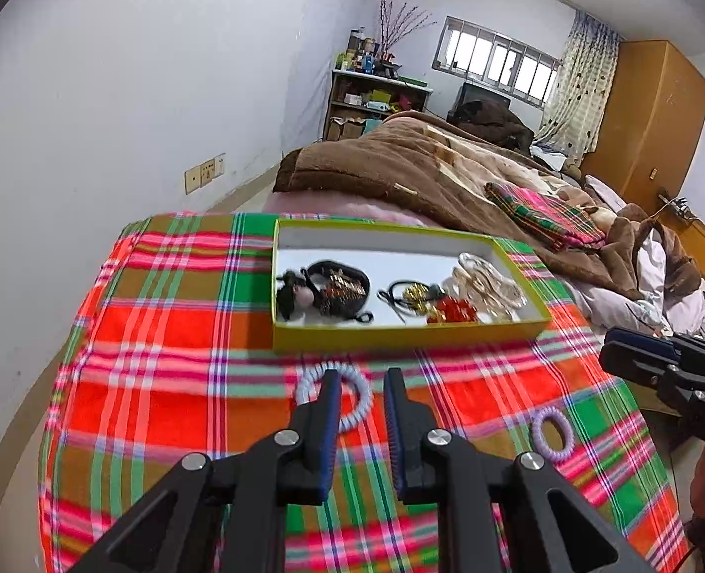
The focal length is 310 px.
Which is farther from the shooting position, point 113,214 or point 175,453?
point 113,214

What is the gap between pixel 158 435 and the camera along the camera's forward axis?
0.501ft

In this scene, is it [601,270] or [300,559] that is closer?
[300,559]

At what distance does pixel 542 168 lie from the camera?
1.455m

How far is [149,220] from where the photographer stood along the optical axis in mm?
322

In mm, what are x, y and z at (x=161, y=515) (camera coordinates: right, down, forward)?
(-45, 52, 45)

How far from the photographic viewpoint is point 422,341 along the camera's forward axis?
9.63 inches

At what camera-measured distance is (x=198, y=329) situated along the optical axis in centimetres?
22.6

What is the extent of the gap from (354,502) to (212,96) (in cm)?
123.3

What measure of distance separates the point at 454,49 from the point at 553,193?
1.725m

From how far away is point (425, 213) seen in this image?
48.5 cm

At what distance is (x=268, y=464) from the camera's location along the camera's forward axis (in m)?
0.066

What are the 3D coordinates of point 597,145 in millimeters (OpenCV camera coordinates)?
(1995, -1191, 1723)

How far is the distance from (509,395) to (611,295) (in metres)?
0.513

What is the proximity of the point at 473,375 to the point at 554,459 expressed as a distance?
0.350 ft

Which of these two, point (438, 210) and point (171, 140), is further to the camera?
point (171, 140)

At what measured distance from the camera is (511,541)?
47mm
